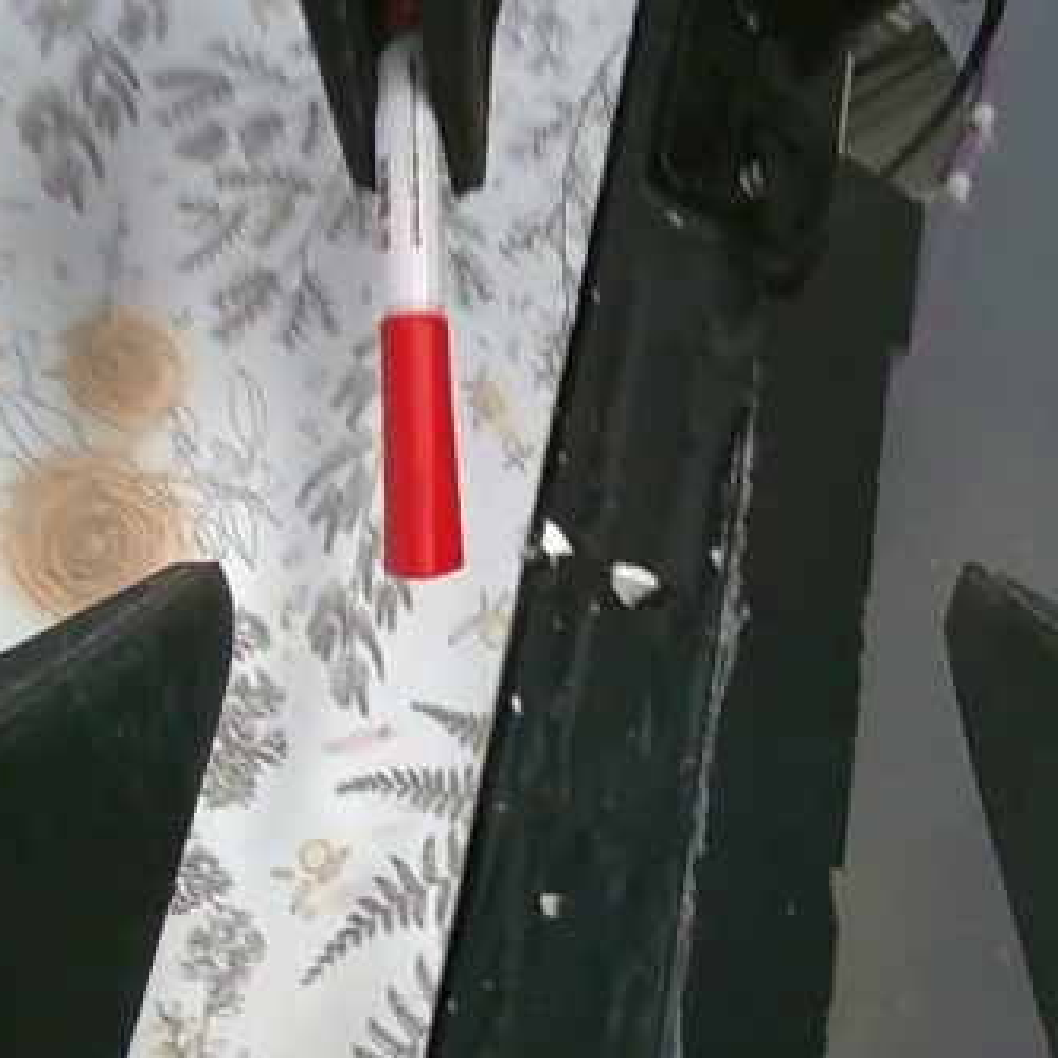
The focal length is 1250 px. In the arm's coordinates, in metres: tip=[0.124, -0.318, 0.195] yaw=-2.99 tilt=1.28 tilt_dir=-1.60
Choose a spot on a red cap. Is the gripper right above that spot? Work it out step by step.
Red cap: pixel (424, 509)
Spot straight below the gripper: (208, 738)
Offset right in the image ≈ -0.002 m
Offset up in the image ≈ 0.023 m
Image right, in the arm's axes = (cos(yaw), sin(yaw)) = (cos(-2.99), sin(-2.99)) = (-0.989, -0.151)
Image up, in the arm's axes = (-sin(yaw), cos(yaw)) = (0.151, -0.989)
Move = offset right × image right + offset up × image up = -0.002 × (-0.989, -0.151) + 0.023 × (0.151, -0.989) = (0.005, -0.022) m
Goal = tip + move = (0.124, -0.318) + (0.005, -0.022) = (0.129, -0.340) m
Length of the move = √(0.005² + (-0.022)²) = 0.023 m
Lined up (within 0.02 m)? 0.023 ≥ 0.02, so no
